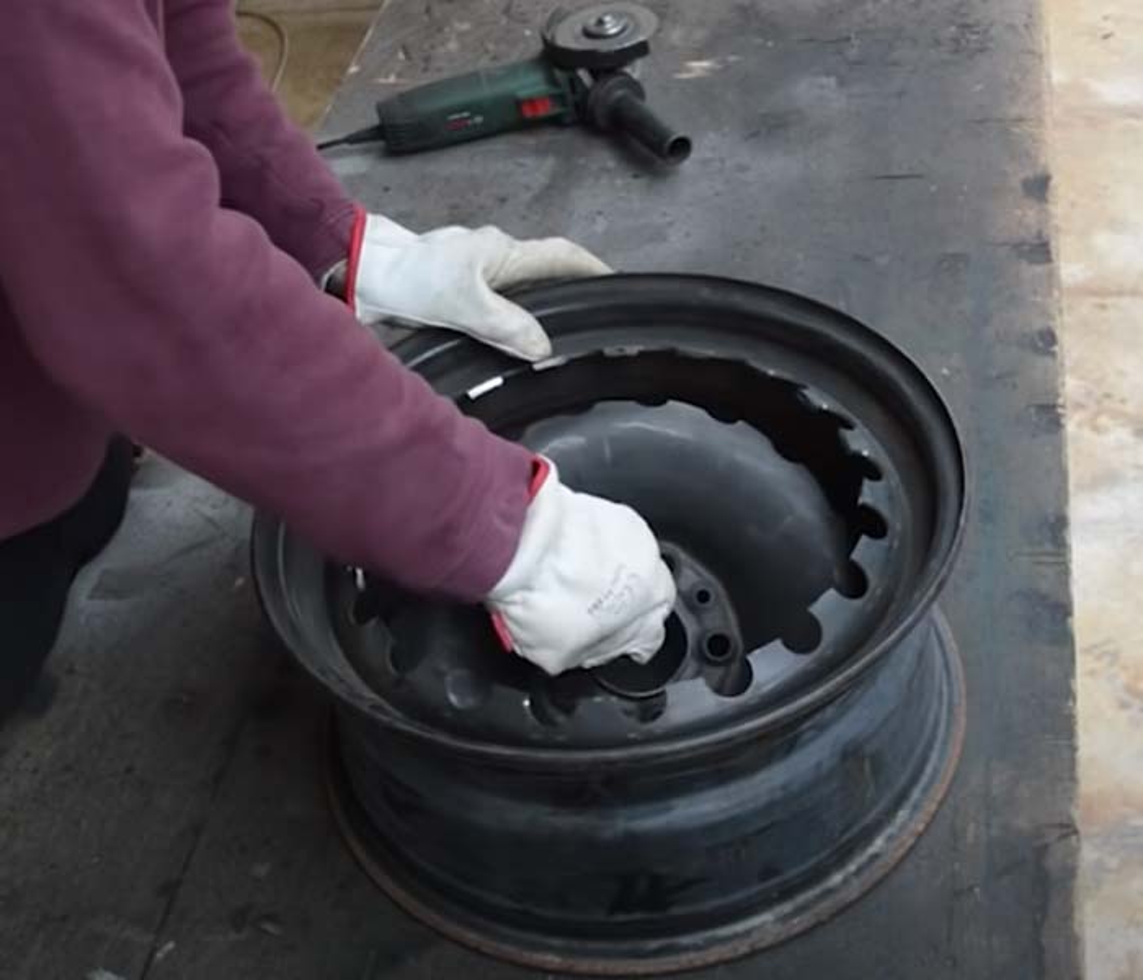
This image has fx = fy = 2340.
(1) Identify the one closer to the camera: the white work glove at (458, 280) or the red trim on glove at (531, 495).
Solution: the red trim on glove
